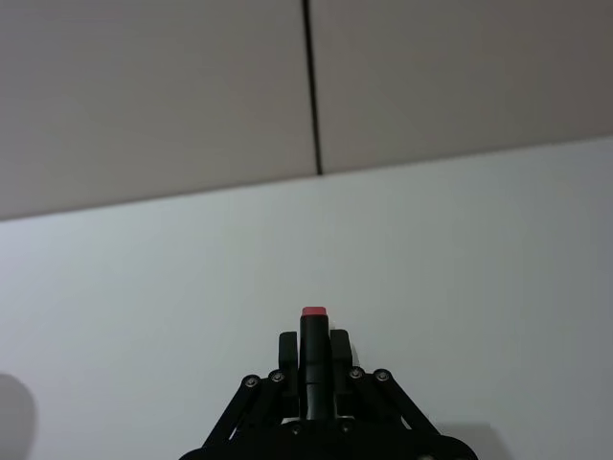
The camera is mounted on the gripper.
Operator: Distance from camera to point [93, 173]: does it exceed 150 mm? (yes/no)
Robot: Yes.
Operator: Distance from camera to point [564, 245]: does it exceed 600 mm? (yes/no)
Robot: No.
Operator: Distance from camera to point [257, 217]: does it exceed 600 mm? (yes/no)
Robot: No.
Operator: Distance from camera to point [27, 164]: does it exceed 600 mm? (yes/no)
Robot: No.
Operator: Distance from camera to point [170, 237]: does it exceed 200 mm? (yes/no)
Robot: Yes.
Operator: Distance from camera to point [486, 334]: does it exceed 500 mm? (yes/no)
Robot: No.
